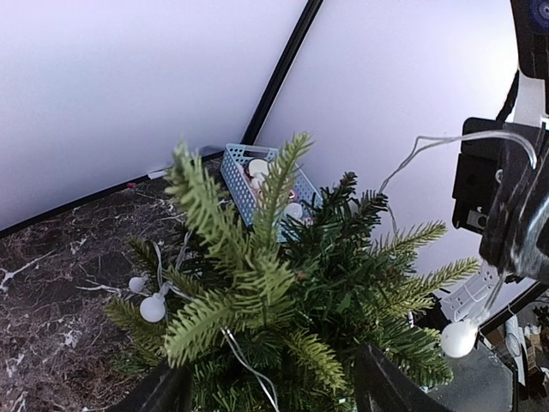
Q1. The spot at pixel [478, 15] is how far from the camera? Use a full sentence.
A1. The spot at pixel [478, 15] is at a depth of 482 mm.

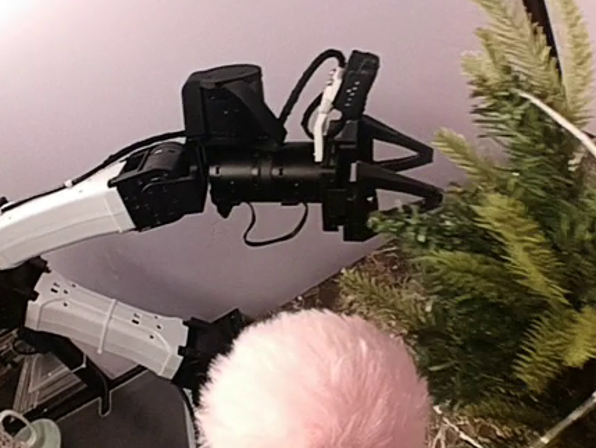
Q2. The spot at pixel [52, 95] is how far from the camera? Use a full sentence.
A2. The spot at pixel [52, 95] is at a depth of 589 mm.

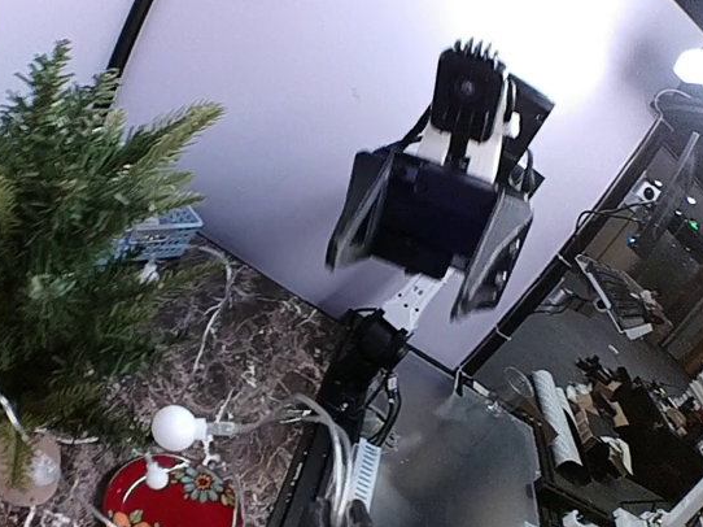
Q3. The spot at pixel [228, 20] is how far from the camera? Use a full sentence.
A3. The spot at pixel [228, 20] is at a depth of 768 mm.

